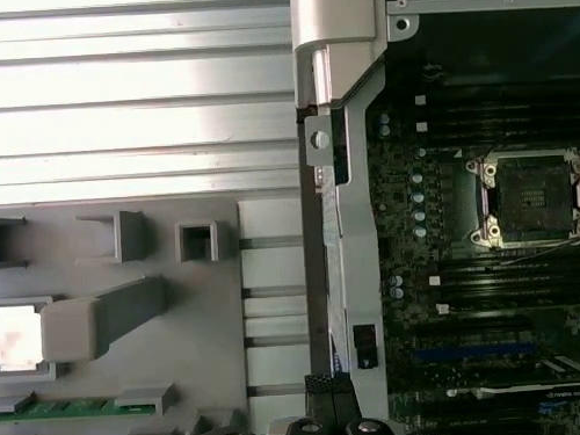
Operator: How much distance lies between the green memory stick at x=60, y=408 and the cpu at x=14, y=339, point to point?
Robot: 64 mm
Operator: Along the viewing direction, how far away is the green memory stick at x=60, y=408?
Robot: 352 mm
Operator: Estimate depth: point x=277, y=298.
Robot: 373 mm
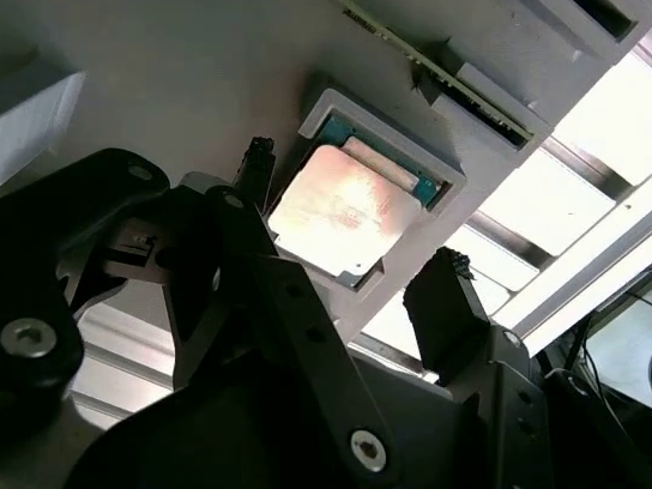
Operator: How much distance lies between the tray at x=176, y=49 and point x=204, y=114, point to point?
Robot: 22 mm
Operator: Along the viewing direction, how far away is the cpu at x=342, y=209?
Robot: 163 mm
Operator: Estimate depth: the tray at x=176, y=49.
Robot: 149 mm
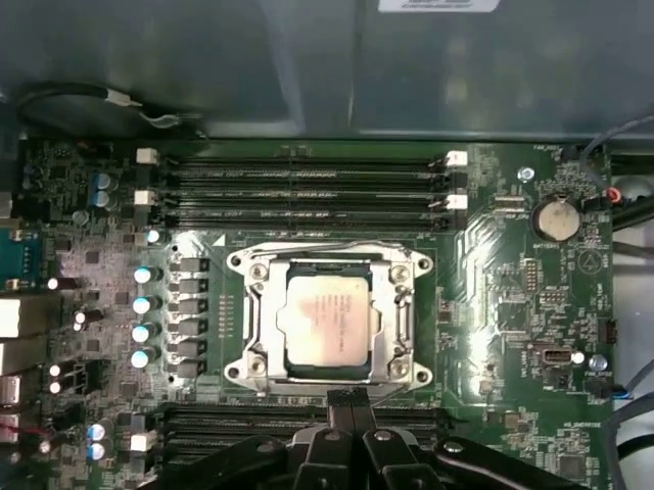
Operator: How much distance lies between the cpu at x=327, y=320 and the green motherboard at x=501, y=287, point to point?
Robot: 89 mm
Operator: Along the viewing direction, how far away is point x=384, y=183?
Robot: 203 mm
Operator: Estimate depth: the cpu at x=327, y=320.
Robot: 195 mm
